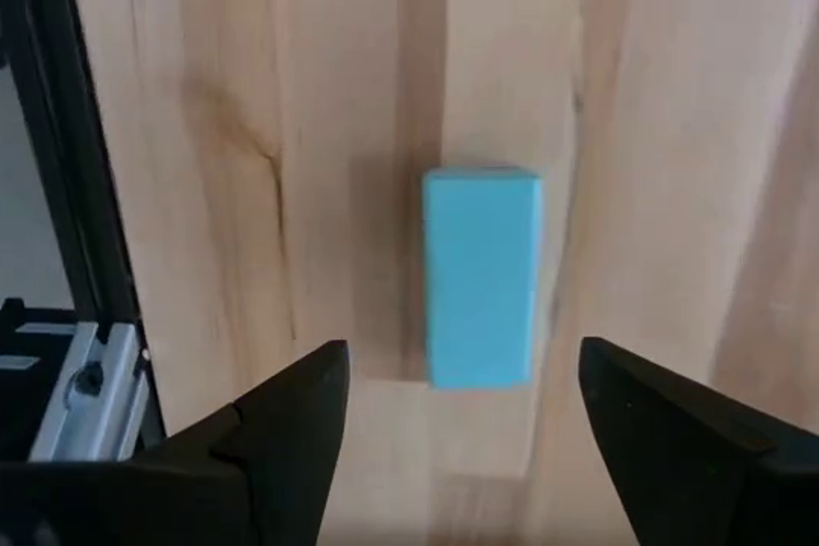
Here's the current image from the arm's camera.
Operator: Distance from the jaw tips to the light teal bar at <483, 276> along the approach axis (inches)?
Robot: 1.1 inches
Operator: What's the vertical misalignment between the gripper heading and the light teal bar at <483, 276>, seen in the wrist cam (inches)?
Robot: 0.3 inches up
